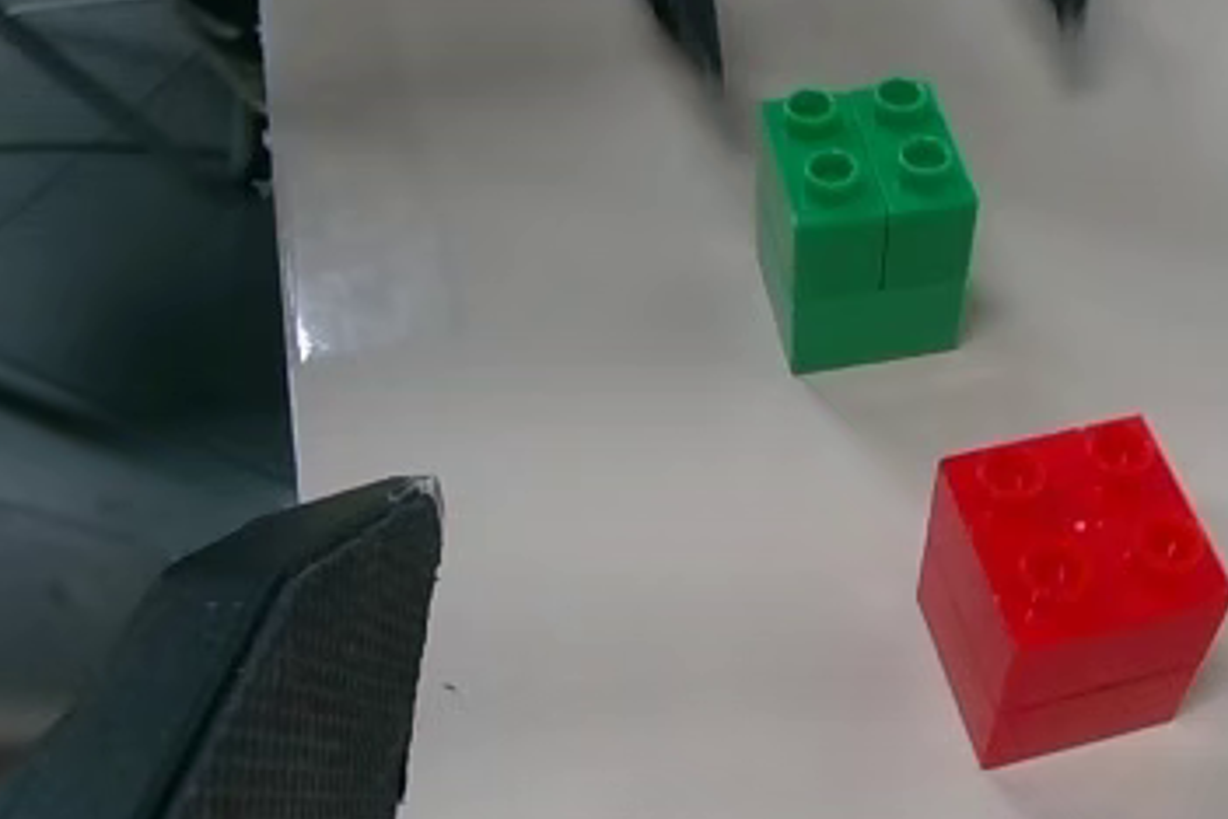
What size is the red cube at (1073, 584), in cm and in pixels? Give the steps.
True size ≈ 4.3 cm
Edge pixels: (1037, 440), (1111, 735)
Size in the image = √((1111 - 1037)² + (735 - 440)²) = 304 px
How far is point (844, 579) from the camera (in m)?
0.213
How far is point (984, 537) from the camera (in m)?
0.180
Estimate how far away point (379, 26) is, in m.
0.298
